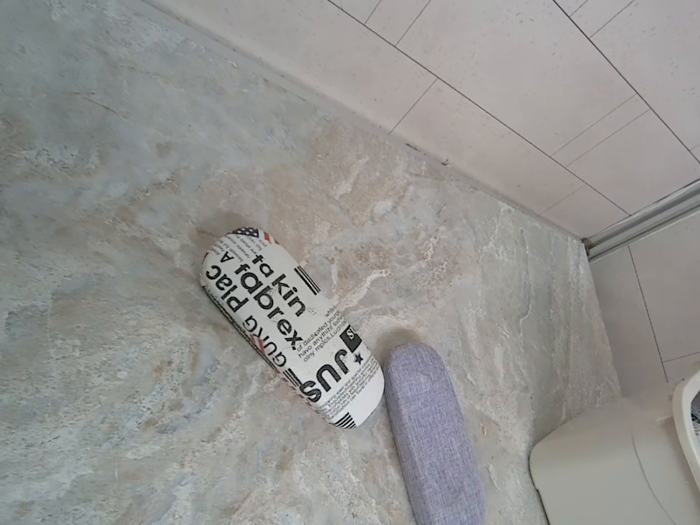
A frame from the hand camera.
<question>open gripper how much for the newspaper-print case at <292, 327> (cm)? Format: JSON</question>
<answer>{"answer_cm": 6.2}</answer>
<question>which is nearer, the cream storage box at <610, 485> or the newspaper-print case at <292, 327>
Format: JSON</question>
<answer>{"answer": "newspaper-print case"}</answer>
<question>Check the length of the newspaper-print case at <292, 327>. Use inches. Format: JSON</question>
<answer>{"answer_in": 6.2}</answer>
